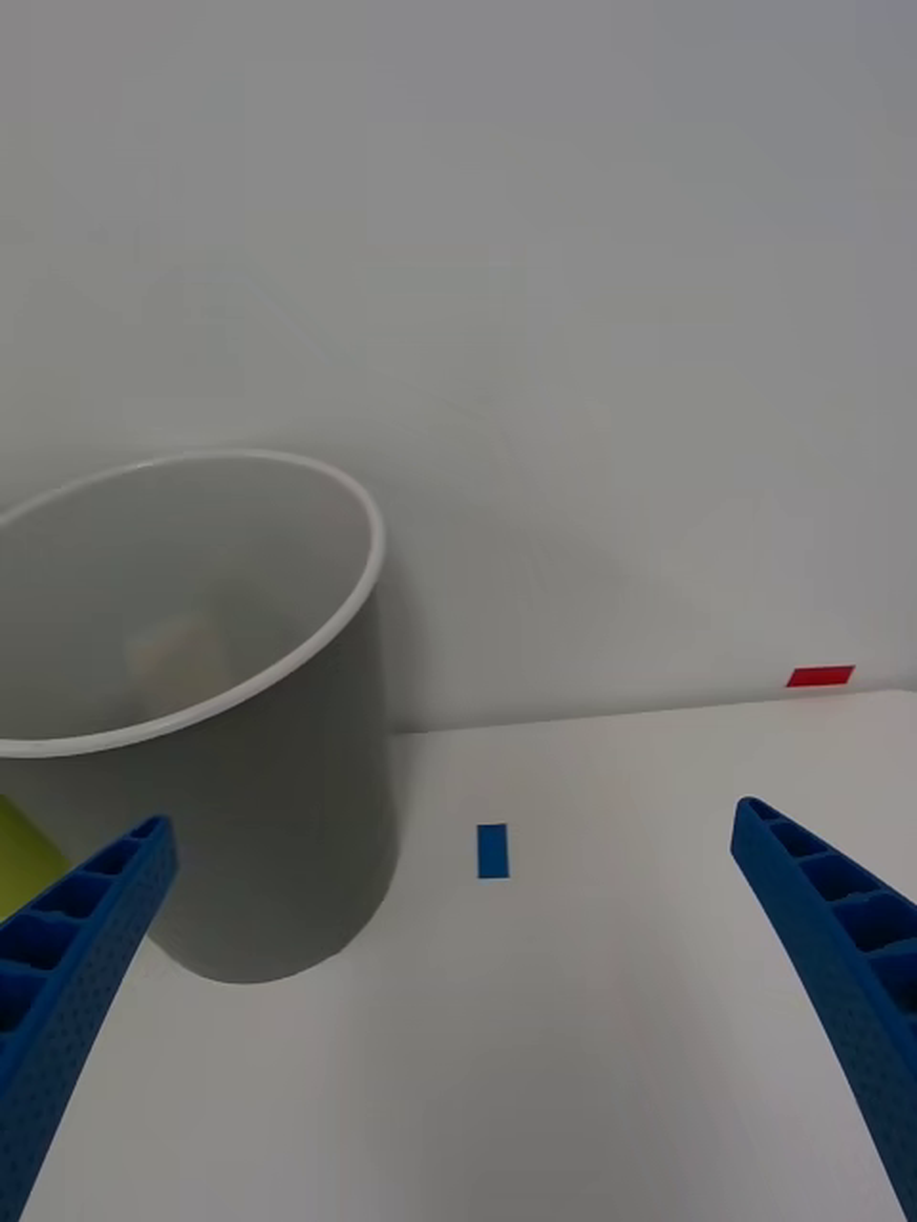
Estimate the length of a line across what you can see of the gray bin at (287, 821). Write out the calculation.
Real size ~ 27.9 cm
Edge pixels: (184, 457), (205, 976)
Size in the image = sqrt((205 - 184)**2 + (976 - 457)**2) = 519 px
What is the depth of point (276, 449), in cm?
40.6
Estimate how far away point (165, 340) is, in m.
0.37
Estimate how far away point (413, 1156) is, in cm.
34.0
